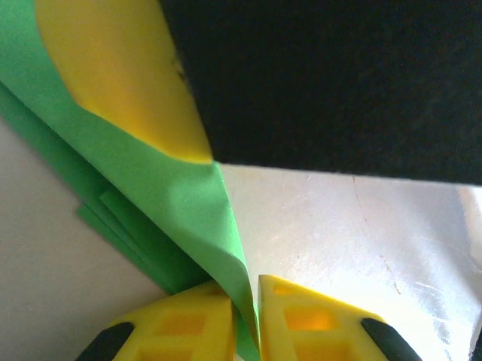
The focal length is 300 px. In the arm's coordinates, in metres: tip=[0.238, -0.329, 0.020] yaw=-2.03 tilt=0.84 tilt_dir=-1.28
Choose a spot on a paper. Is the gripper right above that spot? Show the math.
Paper: at (188, 217)
Where the gripper would land: (246, 290)
Gap right in the image ≈ -0.022 m
Gap up in the image ≈ 0.024 m
Image right, in the arm's axes = (cos(yaw), sin(yaw)) = (cos(-2.03), sin(-2.03)) = (-0.443, -0.896)
Image up, in the arm's axes = (-sin(yaw), cos(yaw)) = (0.896, -0.443)
Move = gap right × image right + gap up × image up = -0.022 × (-0.443, -0.896) + 0.024 × (0.896, -0.443) = (0.031, 0.009) m
Goal = tip + move = (0.238, -0.329) + (0.031, 0.009) = (0.269, -0.320) m
Distance to move = √(0.031² + 0.009²) = 0.032 m
Lined up (within 0.02 m)? 0.032 ≥ 0.02, so no
